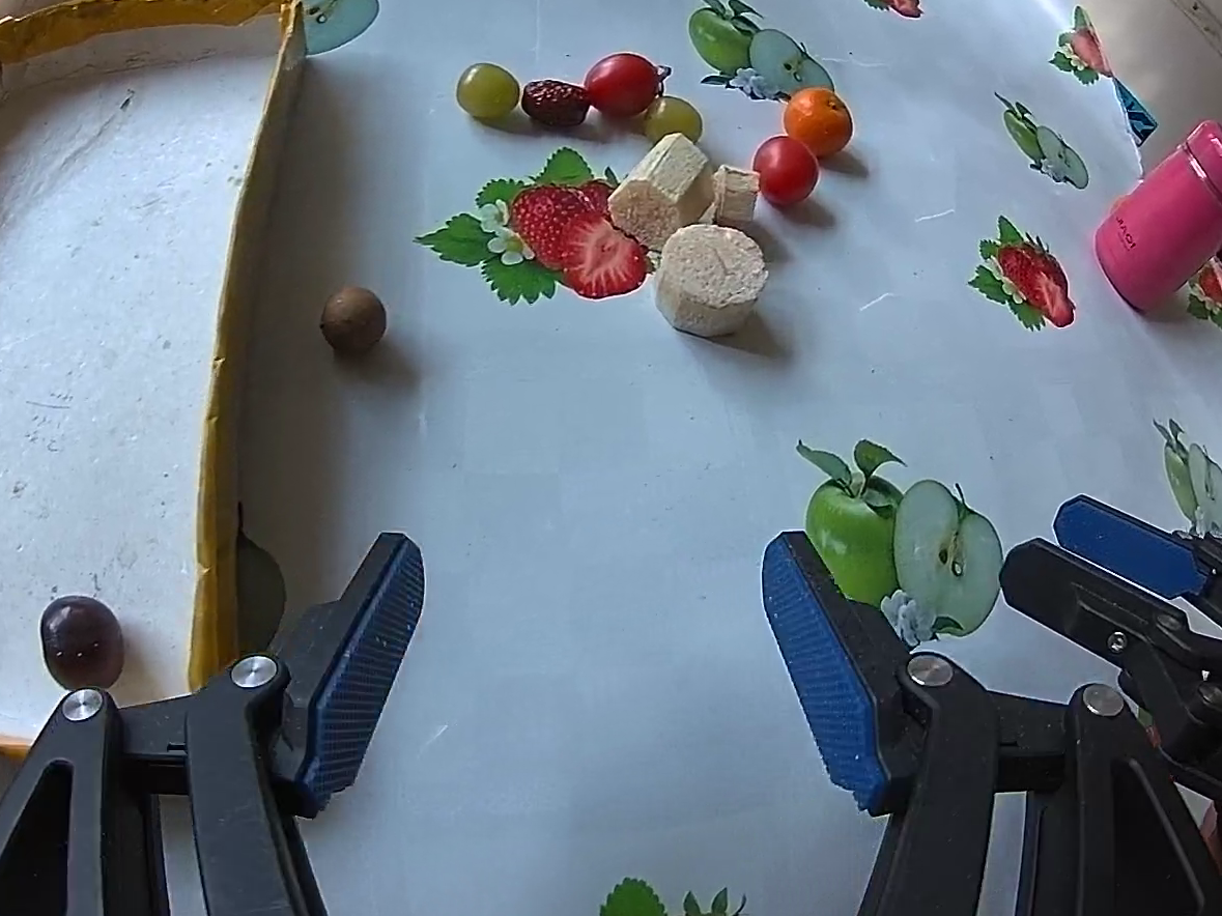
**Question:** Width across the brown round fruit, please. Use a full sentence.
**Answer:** In reality, the brown round fruit is 21 millimetres wide.

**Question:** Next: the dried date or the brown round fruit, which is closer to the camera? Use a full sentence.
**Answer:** Between the dried date and the brown round fruit, the one more in the foreground is the brown round fruit.

